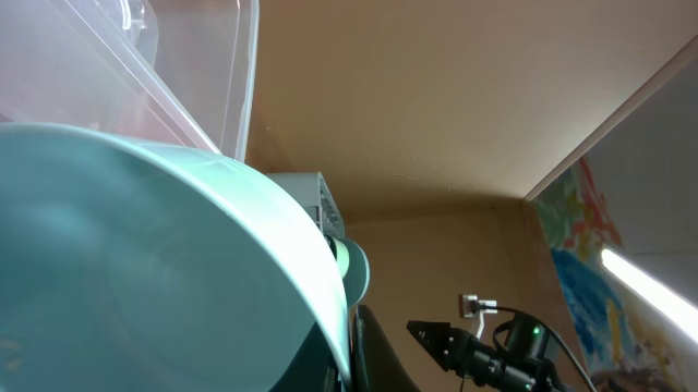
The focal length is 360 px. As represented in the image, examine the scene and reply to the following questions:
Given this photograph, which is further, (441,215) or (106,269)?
(441,215)

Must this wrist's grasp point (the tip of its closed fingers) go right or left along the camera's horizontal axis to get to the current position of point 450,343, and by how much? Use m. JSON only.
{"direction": "right", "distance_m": 0.156}

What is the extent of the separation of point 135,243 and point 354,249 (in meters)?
0.674

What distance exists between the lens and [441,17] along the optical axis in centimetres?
51.7

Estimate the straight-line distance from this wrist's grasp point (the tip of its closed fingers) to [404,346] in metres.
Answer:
1.112

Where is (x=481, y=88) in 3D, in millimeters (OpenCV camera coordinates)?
(248, -205, 664)

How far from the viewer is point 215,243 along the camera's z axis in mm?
121

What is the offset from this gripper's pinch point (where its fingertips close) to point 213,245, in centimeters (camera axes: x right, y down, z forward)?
(-4.6, -1.7, 2.6)

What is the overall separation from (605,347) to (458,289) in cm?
41.6

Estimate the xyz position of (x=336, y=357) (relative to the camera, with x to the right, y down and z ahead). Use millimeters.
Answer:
(-2, 29, 64)

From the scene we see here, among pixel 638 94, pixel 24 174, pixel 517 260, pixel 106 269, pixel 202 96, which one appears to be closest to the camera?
pixel 24 174

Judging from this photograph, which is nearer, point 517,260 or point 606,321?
point 606,321

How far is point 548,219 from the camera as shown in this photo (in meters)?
1.114

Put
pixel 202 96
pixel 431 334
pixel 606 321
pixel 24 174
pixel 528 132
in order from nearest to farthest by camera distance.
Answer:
pixel 24 174
pixel 202 96
pixel 431 334
pixel 528 132
pixel 606 321

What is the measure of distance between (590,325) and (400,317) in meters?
0.547

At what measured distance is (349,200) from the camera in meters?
1.089

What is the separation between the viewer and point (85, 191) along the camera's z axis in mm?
102

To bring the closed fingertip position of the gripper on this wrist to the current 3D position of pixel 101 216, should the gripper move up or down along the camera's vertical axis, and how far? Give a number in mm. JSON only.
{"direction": "up", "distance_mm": 28}

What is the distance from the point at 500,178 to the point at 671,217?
380mm

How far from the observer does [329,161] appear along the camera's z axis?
0.876 m

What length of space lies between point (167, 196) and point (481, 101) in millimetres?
693

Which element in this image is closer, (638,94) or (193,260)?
(193,260)

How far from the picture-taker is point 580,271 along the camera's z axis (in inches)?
40.13

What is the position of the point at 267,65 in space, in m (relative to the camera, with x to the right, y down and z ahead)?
(-0.137, -0.220, 0.588)

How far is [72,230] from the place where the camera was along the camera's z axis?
10.7 cm

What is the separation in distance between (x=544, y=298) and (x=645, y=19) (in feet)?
2.706

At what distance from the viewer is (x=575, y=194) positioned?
3.228 ft
